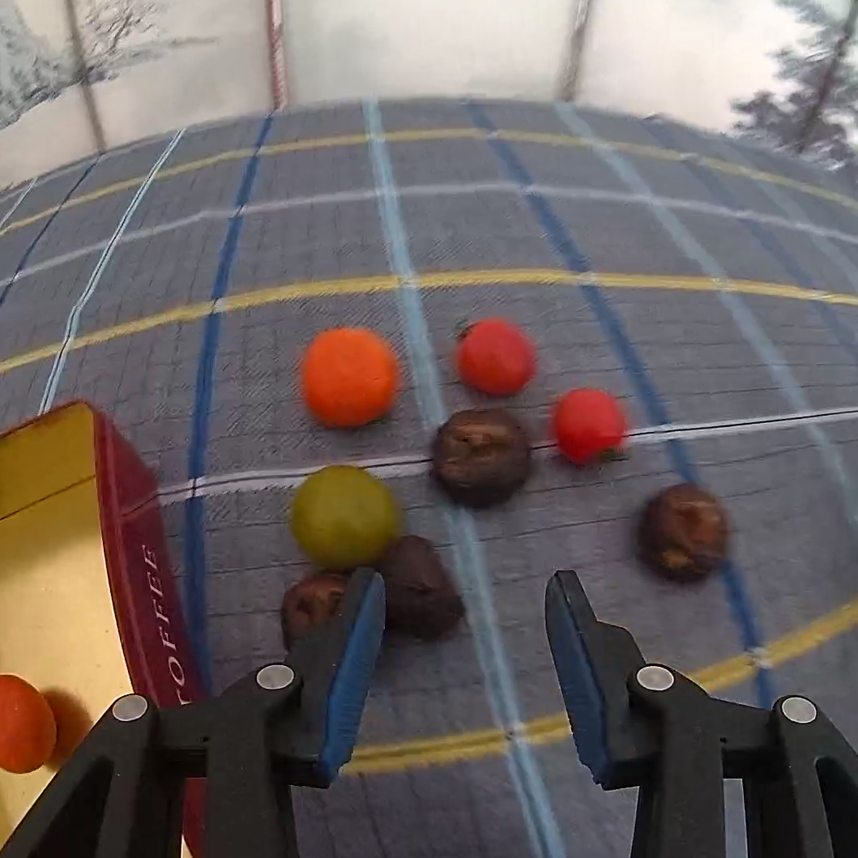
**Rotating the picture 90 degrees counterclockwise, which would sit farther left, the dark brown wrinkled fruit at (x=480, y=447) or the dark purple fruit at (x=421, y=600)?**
the dark brown wrinkled fruit

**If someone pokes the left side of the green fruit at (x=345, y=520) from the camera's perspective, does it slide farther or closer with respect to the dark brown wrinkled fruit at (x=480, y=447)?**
closer

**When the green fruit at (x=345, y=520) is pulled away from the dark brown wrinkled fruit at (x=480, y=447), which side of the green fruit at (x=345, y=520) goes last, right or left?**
right

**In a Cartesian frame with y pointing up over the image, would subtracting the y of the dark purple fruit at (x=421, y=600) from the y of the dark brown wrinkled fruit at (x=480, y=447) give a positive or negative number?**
positive

